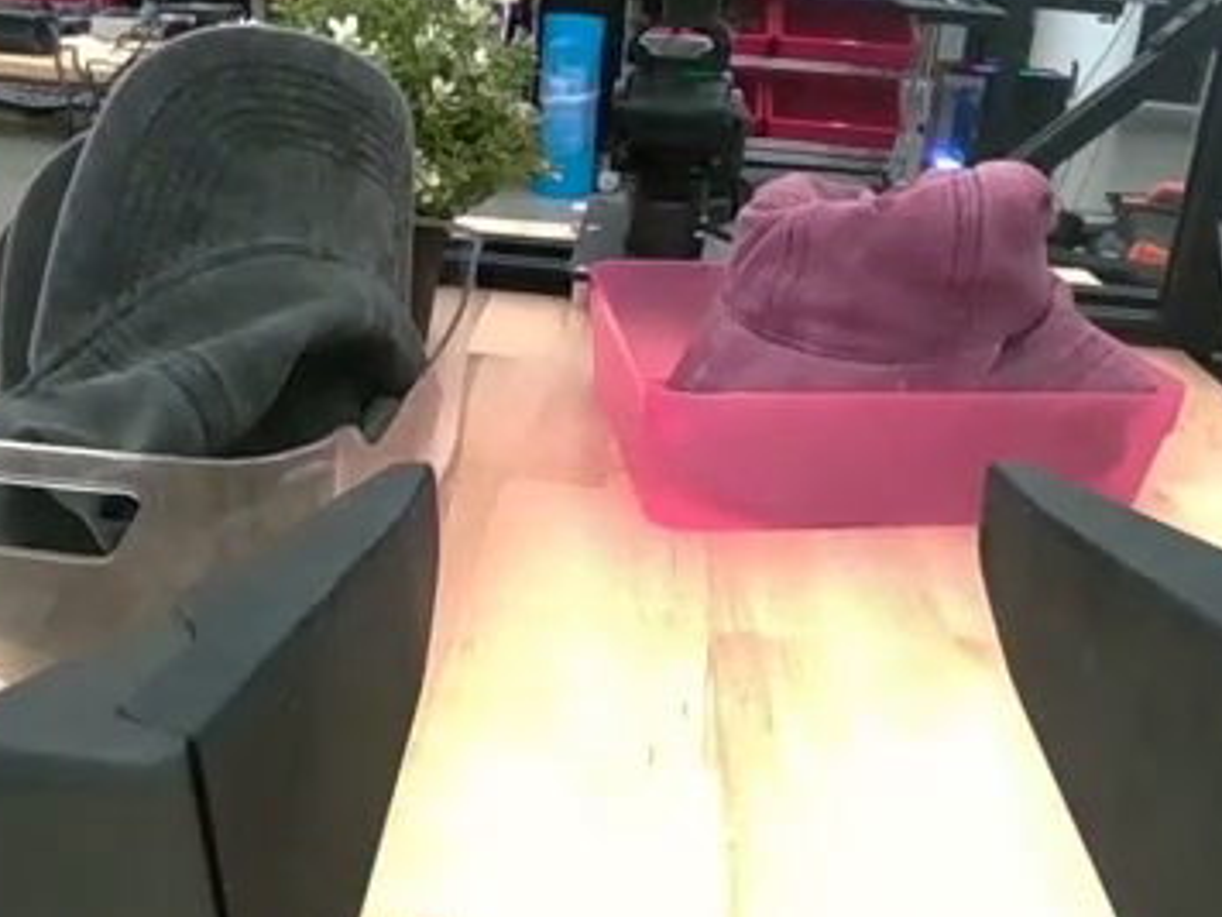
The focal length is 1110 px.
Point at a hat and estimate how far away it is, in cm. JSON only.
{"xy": [894, 297], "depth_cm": 49.8}
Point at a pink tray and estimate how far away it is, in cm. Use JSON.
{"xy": [739, 458], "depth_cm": 50.3}
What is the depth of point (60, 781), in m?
0.05
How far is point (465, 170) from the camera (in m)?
0.59
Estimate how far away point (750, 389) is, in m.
0.53
